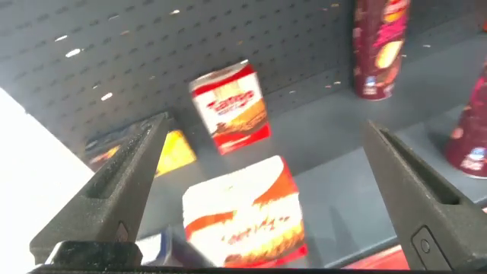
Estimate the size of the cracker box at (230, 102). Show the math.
Real size ~ 13.9 cm
Endpoints: (218, 70), (246, 144)
Size in the image = sqrt((246 - 218)**2 + (144 - 70)**2) = 79 px
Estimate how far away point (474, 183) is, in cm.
31.4
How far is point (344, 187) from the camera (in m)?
0.351
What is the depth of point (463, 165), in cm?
31.7
